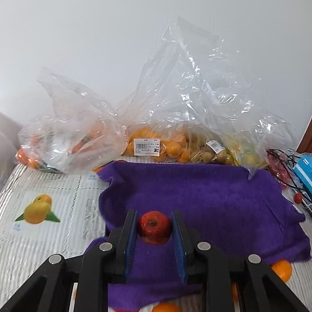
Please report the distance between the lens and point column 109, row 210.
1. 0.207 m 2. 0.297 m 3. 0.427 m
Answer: 1
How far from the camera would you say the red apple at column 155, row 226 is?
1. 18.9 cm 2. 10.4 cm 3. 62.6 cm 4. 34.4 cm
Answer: 2
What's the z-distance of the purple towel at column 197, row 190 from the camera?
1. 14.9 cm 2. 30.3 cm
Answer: 2
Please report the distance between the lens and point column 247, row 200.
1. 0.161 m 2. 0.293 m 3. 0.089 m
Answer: 2
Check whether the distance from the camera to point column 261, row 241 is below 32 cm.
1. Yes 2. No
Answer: 1
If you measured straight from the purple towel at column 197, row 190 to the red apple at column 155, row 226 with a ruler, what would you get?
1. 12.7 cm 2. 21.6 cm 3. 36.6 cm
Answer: 2
